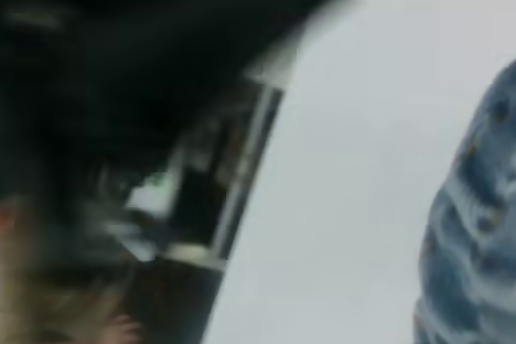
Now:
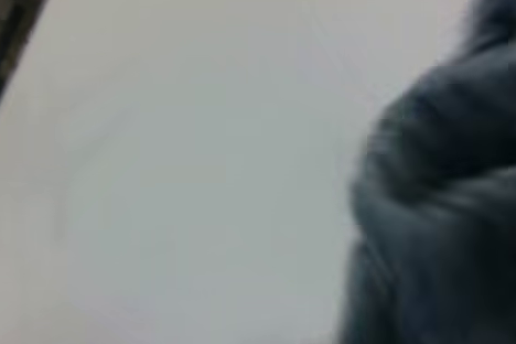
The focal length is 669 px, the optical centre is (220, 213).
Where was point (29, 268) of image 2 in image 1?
[290, 334]
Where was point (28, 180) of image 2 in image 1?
[280, 268]
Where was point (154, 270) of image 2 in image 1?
[389, 324]
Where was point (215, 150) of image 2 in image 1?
[424, 230]
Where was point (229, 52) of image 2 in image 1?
[426, 156]
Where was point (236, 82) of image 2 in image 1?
[433, 178]
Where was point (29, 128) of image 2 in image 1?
[275, 229]
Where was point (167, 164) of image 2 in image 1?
[388, 245]
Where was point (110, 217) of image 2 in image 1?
[349, 289]
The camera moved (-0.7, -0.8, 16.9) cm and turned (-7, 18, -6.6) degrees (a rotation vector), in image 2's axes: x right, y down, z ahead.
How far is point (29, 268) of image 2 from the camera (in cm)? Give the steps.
In image 1: (290, 334)
Lens distortion: small
With the camera's turn undone = (290, 334) rotated by (7, -18, 6.6) degrees = (68, 247)
Disparity in x = 68 - 29 = 39 px
Pixels from centre = 68 - 220 = -152 px
Depth = (focal length × move right - pixels from centre × move ahead) / disparity = (669 × (-0.7) - (-152) × 16.9) / 39 = (-468.3 - (-2568.8)) / 39 = 2100.5 / 39 = 53.9 cm
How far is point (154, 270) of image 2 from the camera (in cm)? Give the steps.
In image 1: (389, 324)
Lens distortion: small
With the camera's turn undone = (389, 324) rotated by (7, -18, 6.6) degrees = (166, 245)
Disparity in y = 245 - 270 = -25 px
Pixels from centre = 245 - 213 = 32 px
Depth = (focal length × move down - pixels from centre × move ahead) / disparity = (669 × (-0.8) - 32 × 16.9) / (-25) = (-535.2 - 540.8) / (-25) = -1076 / (-25) = 43.0 cm
